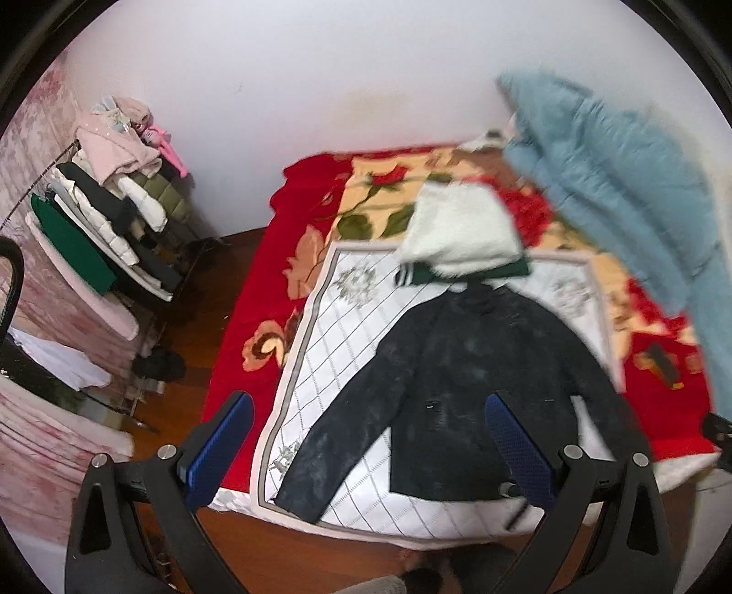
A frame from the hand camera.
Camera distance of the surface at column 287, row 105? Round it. approx. 105 cm
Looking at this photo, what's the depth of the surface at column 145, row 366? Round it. approx. 120 cm
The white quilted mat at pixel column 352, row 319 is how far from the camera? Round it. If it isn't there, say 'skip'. approx. 75 cm
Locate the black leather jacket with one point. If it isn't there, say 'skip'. column 462, row 379
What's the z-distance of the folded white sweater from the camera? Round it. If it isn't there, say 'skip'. approx. 65 cm
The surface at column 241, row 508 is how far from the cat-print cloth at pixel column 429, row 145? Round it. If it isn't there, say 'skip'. skip
